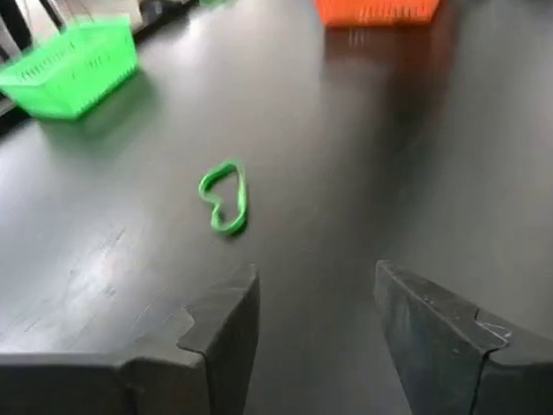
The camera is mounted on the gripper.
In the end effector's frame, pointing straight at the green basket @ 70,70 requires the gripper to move up.
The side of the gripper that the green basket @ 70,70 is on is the left.
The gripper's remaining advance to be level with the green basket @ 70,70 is 0.342 m.
